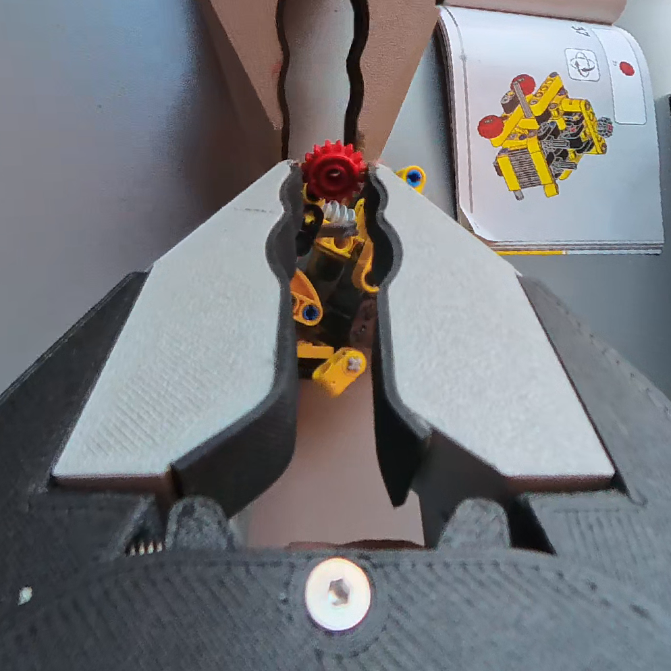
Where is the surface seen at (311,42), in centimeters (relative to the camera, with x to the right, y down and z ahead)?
(-1.0, -12.7, 21.3)

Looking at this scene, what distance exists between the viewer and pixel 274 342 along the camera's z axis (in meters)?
0.083

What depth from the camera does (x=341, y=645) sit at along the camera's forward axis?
0.176 ft

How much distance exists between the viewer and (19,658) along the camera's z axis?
52 millimetres

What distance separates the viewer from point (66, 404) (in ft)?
0.247

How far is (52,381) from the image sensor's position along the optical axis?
0.078 meters

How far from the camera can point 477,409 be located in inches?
2.98

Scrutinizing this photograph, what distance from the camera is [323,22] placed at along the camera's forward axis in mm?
215

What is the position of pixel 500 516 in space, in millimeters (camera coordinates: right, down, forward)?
(18, 19, 65)

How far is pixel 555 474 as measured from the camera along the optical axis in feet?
0.227

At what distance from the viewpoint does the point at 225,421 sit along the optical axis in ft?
0.241

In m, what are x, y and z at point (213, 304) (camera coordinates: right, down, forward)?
(-0.020, -0.006, 0.089)
